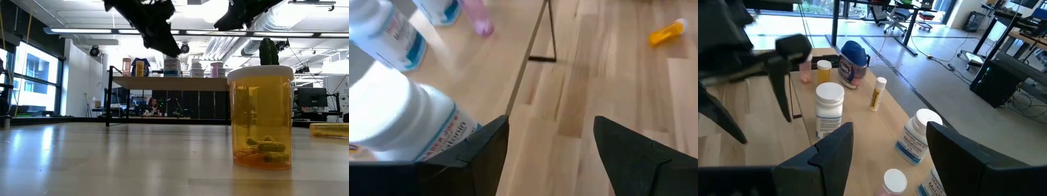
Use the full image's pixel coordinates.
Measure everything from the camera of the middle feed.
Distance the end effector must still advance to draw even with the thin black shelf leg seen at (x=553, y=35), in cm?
34.3 centimetres.
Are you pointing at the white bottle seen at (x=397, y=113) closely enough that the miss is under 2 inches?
No.
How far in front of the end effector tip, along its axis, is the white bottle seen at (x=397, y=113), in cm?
0.8 centimetres more.
